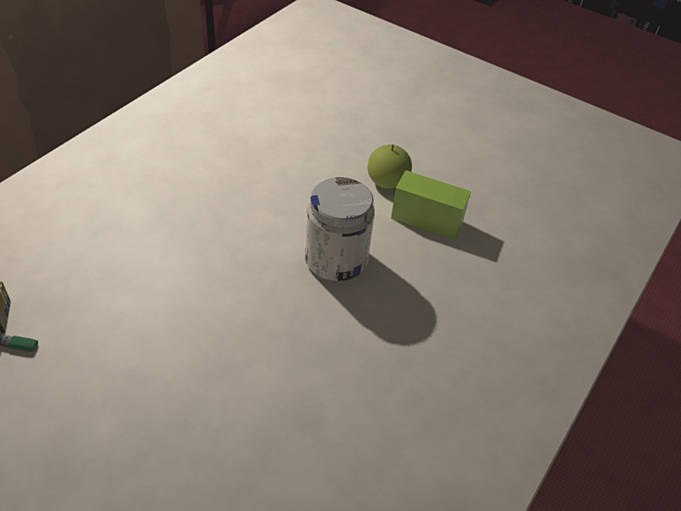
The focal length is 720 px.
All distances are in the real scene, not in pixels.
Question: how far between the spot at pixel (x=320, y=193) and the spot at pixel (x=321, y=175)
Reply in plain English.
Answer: 19.1 cm or so.

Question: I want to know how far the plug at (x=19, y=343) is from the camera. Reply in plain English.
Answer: The depth is 78.9 cm.

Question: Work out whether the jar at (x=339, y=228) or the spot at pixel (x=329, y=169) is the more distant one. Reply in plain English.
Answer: The spot at pixel (x=329, y=169) sits farther back.

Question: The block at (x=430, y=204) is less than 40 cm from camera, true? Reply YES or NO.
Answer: NO.

